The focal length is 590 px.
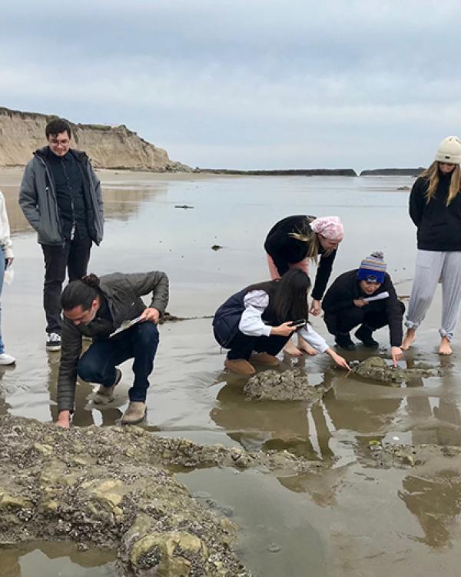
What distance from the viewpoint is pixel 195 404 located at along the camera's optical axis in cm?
410

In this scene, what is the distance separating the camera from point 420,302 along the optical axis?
5387mm

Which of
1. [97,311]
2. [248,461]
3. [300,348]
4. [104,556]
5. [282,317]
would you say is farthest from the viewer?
[300,348]

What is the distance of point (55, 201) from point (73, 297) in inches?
83.7

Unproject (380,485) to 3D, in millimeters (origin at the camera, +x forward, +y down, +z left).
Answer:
(2898, 963, -734)

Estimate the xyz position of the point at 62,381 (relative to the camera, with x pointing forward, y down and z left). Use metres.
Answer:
(3.70, 0.58, 1.05)

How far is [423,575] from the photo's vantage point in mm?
2244

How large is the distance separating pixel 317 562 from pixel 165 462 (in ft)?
3.63

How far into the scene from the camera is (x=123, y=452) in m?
3.09

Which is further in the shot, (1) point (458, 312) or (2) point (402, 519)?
(1) point (458, 312)

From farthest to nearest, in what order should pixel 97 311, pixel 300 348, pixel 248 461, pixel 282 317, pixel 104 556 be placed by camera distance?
pixel 300 348 > pixel 282 317 > pixel 97 311 > pixel 248 461 > pixel 104 556

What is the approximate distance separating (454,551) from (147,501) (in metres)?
1.26

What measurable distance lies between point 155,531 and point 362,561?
817mm

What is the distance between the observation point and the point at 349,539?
2457mm

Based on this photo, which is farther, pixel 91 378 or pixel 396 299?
pixel 396 299

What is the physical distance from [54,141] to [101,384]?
2.27m

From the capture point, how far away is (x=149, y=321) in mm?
3969

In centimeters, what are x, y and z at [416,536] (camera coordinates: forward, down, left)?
(249, 104, -78)

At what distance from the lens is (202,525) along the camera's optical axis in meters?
2.42

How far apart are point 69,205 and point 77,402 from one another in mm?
1987

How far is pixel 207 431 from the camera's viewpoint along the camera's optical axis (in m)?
3.65

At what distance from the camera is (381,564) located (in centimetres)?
230

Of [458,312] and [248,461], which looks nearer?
[248,461]
